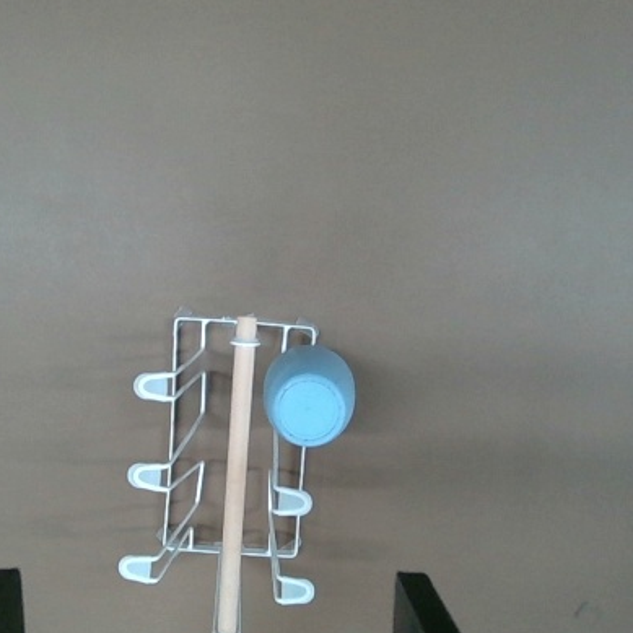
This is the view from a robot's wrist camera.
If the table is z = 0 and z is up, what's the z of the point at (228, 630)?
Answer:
Its height is 181 millimetres.
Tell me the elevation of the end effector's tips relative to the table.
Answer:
The drop is 448 millimetres.
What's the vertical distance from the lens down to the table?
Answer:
The camera is at 603 millimetres.
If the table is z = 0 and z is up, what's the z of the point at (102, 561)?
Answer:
It's 0 millimetres up.
